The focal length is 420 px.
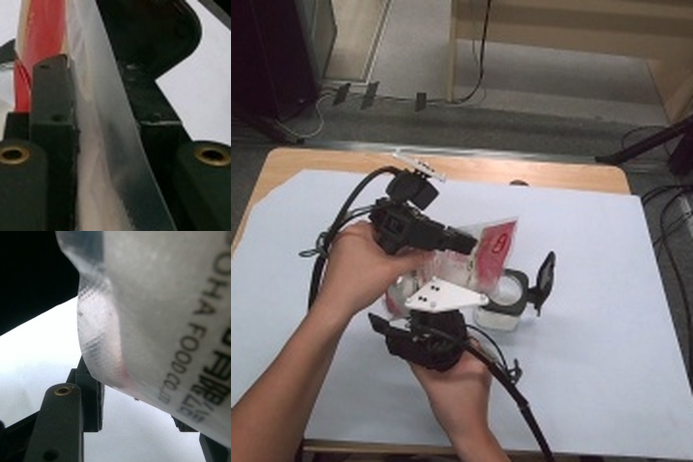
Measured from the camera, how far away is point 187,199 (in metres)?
0.07

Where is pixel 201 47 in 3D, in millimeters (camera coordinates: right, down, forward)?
(88, -73, 457)

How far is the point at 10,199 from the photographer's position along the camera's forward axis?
0.06 meters

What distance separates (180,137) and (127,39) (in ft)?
0.47

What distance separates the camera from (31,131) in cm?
8.4

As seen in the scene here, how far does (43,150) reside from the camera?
0.253ft

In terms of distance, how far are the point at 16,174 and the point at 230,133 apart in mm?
382

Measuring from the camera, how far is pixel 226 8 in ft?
3.86

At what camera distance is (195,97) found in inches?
16.69

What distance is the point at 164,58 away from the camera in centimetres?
22.3

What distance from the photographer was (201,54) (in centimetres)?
45.2

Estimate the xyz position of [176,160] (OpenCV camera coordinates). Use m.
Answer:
(0.010, 0.008, 0.078)

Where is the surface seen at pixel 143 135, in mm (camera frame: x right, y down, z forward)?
(5, 4, 86)

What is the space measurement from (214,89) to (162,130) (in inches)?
14.50

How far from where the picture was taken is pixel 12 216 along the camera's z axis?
0.06 m

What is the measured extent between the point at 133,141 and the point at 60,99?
0.02 metres

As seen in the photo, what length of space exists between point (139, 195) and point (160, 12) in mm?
152

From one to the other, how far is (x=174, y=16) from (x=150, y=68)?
0.03 meters
